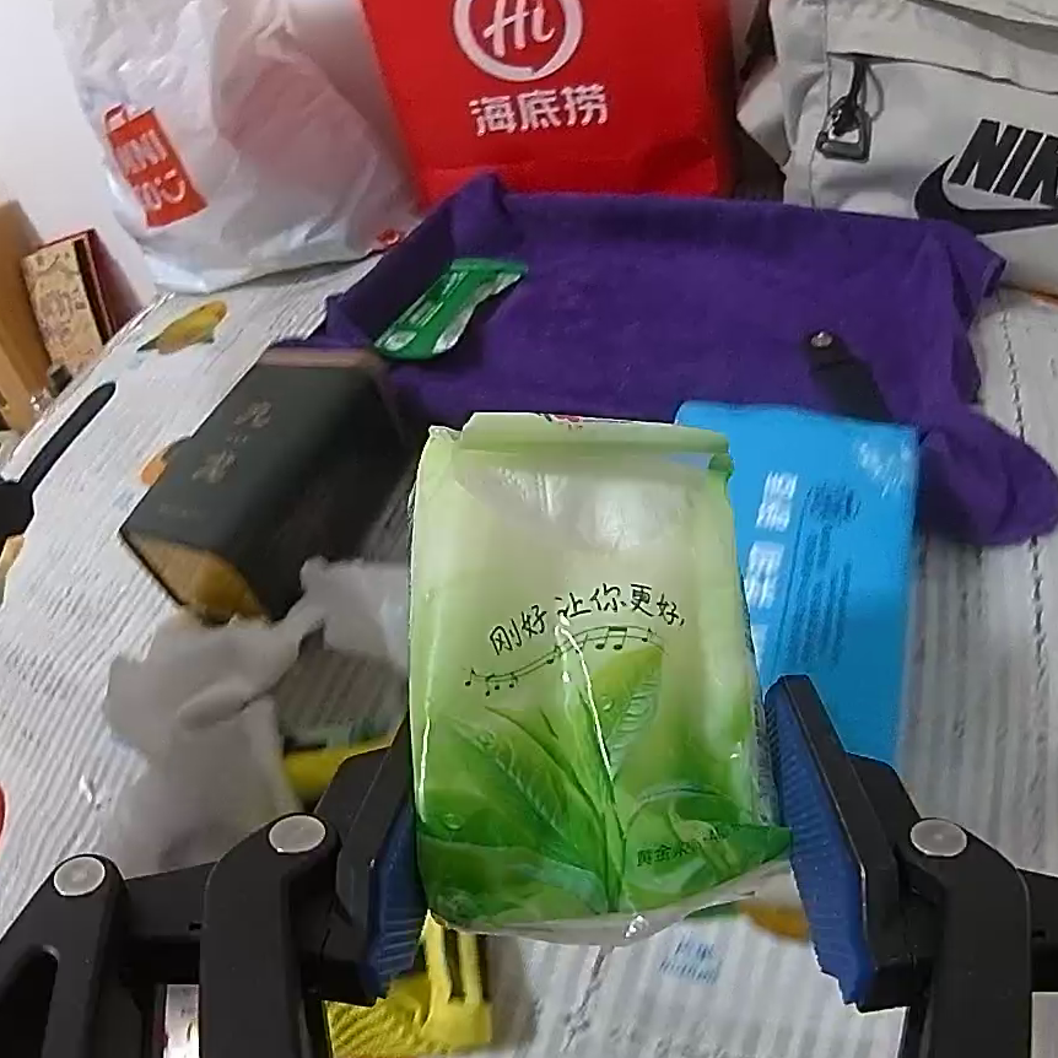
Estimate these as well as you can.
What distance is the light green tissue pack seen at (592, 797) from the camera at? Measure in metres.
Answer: 0.093 m
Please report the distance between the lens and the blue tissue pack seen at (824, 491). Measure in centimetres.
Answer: 23.0 cm
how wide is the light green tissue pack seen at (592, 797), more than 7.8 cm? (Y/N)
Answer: N
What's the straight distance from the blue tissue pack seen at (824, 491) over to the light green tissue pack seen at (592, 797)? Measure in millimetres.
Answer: 158 mm
